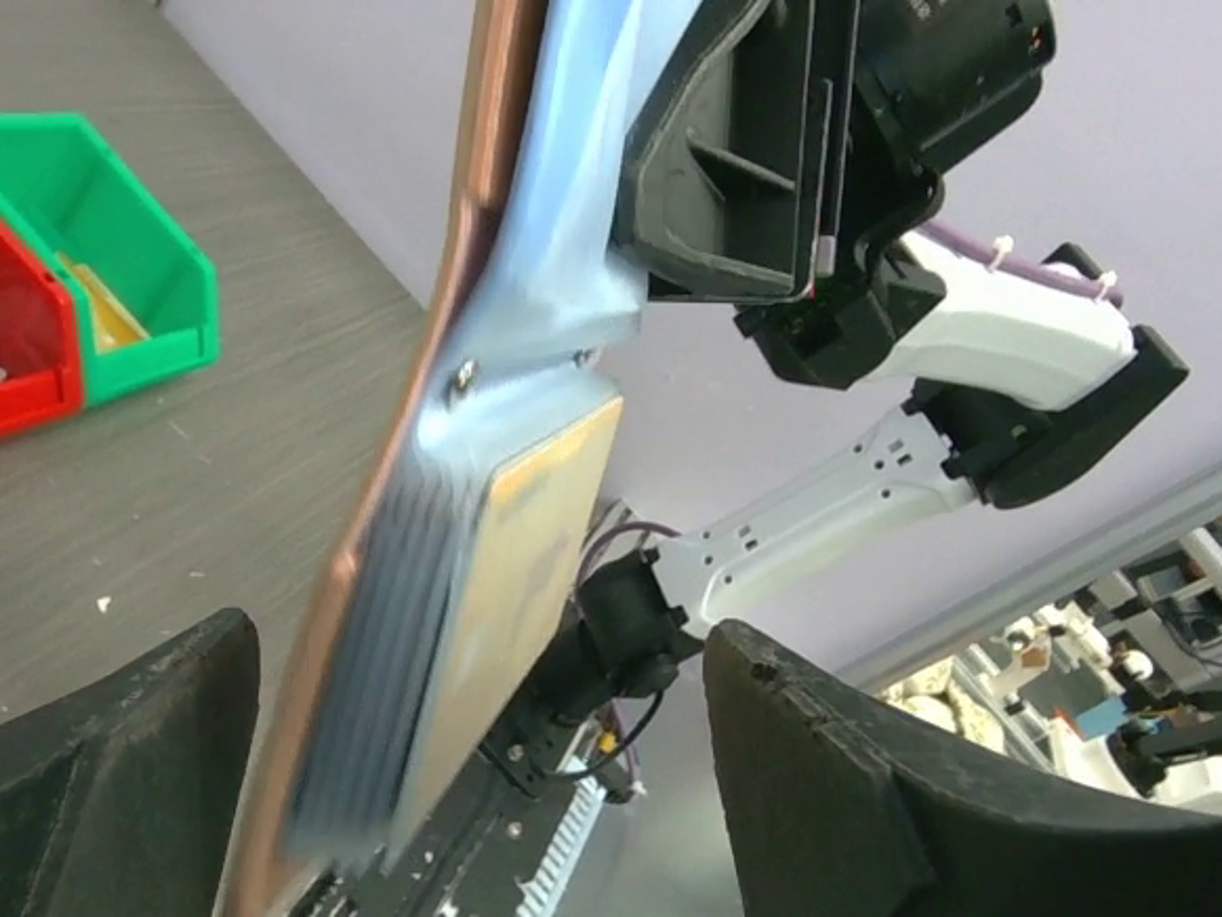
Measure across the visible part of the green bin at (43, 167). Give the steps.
Actual size ≈ 18.6 cm
Edge pixels: (21, 113), (172, 376)
Size in pixels = sqrt((172 - 21)^2 + (376 - 113)^2) = 303 px
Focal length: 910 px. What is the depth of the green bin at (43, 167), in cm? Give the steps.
Depth = focal length * actual size / size in pixels = 910 * 18.6 / 303 = 55.9 cm
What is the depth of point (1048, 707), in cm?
142.7
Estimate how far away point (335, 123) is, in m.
0.917
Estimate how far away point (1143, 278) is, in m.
0.708
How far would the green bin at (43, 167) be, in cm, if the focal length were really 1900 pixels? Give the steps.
Depth = focal length * actual size / size in pixels = 1900 * 18.6 / 303 = 116.6 cm
